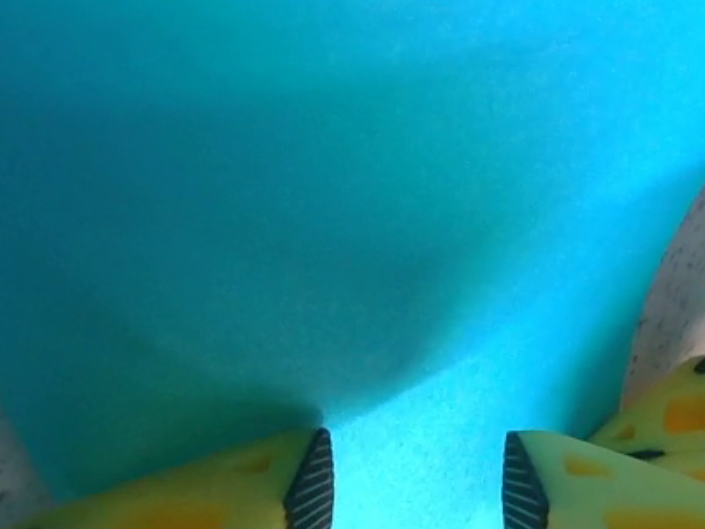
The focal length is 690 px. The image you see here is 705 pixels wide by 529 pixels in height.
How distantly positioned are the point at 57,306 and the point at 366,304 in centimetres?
3.8

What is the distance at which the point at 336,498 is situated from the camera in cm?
10.7

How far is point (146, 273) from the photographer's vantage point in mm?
72

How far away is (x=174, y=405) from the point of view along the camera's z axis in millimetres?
81

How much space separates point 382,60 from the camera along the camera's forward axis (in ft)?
0.255

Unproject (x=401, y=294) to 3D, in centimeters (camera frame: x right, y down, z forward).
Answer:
(0.7, 0.4, 9.6)

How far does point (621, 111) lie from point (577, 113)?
1.3 centimetres

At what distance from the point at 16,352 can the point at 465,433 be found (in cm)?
7.5

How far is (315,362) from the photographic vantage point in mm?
91

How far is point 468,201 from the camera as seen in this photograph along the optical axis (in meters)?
0.096

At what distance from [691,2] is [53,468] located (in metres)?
0.121

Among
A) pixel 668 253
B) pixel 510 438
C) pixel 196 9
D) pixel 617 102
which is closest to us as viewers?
pixel 196 9

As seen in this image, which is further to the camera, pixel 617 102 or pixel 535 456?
pixel 617 102

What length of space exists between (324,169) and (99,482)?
4.3 cm

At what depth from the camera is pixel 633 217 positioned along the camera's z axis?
0.420ft

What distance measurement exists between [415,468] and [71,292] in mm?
66

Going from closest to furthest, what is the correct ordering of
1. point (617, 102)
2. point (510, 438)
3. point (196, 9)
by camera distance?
1. point (196, 9)
2. point (510, 438)
3. point (617, 102)

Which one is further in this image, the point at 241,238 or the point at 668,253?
the point at 668,253

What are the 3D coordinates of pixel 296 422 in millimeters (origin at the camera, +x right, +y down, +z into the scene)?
(-7, 21, 95)

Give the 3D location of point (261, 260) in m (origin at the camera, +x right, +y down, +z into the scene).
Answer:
(-0.010, -0.001, 0.080)

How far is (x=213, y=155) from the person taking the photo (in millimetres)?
71

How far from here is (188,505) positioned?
72mm
